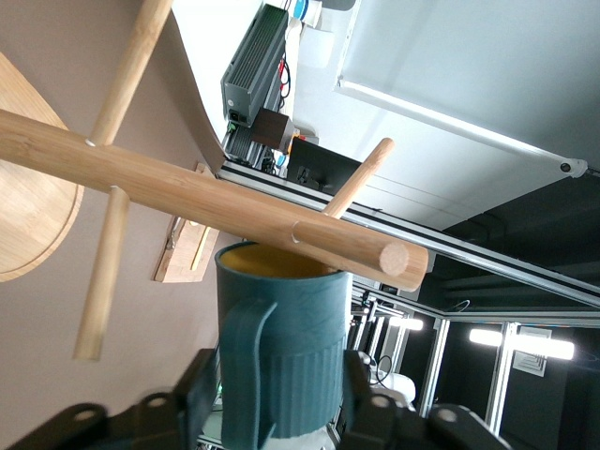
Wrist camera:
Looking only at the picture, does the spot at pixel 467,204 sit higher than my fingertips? Yes.
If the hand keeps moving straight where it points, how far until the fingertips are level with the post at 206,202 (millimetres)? Depth-wise, along the approach, the post at 206,202 lies in front of the fingers by 18mm.
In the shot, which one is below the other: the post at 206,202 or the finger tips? In the shot, the finger tips are below the post at 206,202.
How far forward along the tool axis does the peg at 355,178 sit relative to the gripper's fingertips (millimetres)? To be level with the peg at 355,178, the gripper must still advance 56mm.
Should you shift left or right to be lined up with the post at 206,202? To grasp the post at 206,202, the jaws have to slide left.
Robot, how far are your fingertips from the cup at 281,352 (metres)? From the fingertips, the distance to the cup at 281,352 comes to 0.015m.
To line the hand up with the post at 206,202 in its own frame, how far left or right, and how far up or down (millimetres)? To center the post at 206,202 on the tool axis, the gripper moves 36mm to the left and 74mm up.
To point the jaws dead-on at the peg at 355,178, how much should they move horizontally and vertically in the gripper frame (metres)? To center the peg at 355,178 on the tool axis, the gripper moves 0.041m to the right and 0.087m up.
